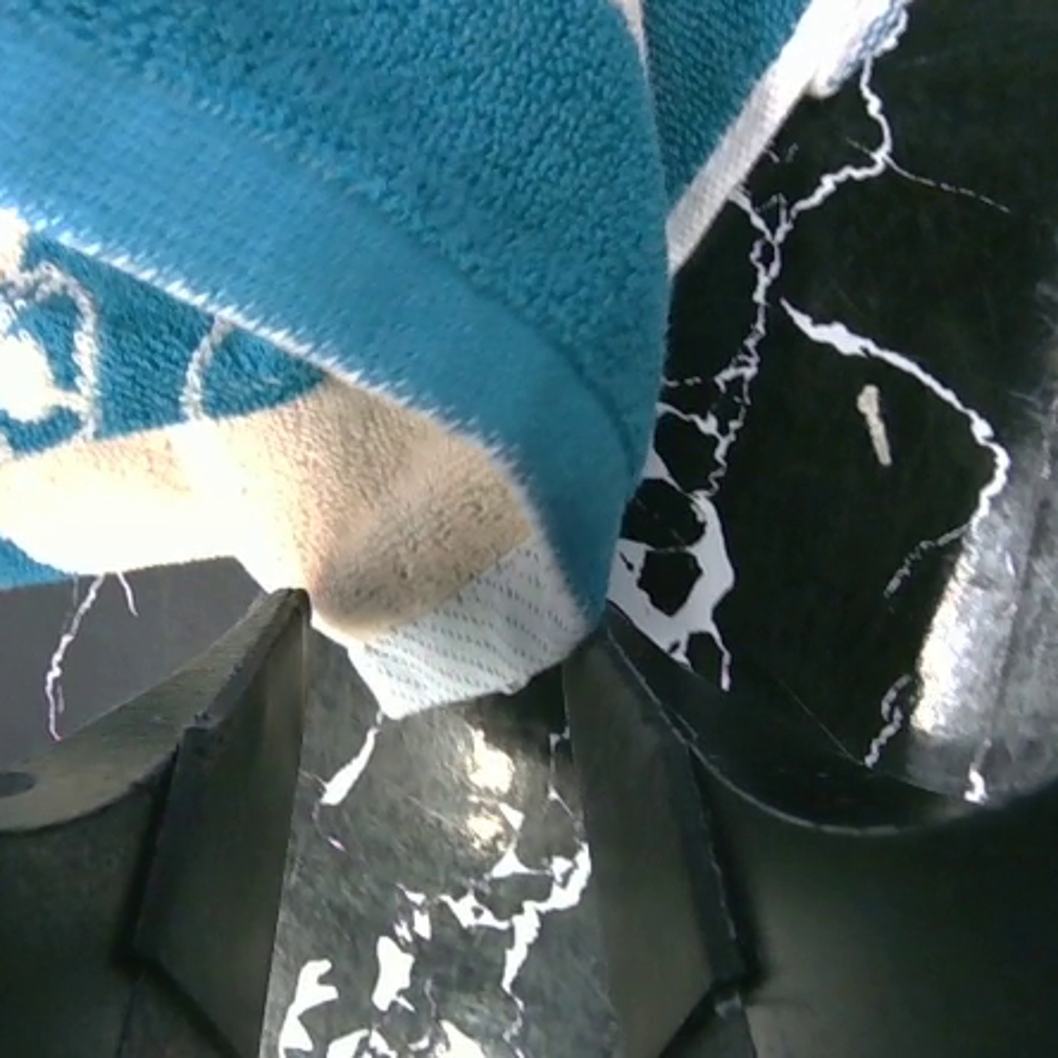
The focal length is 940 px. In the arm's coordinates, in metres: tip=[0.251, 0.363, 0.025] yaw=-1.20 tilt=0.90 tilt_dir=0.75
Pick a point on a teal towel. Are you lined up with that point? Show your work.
Teal towel: pixel (270, 153)
Where the gripper would land if it went straight down: (434, 617)
Gap right in the image ≈ 0.014 m, after correcting for the viewing angle (in raw pixels, the point is left of the landing spot)
Gap up in the image ≈ 0.053 m
Image right, in the arm's axes = (cos(yaw), sin(yaw)) = (cos(-1.20), sin(-1.20)) = (0.362, -0.932)
Image up, in the arm's axes = (-sin(yaw), cos(yaw)) = (0.932, 0.362)
Move = gap right * image right + gap up * image up = 0.014 * (0.362, -0.932) + 0.053 * (0.932, 0.362) = (0.054, 0.006) m
Goal = tip + move = (0.251, 0.363) + (0.054, 0.006) = (0.305, 0.369) m
Distance to move = sqrt(0.054^2 + 0.006^2) = 0.054 m
Lined up (within 0.02 m)? 0.054 >= 0.02, so no
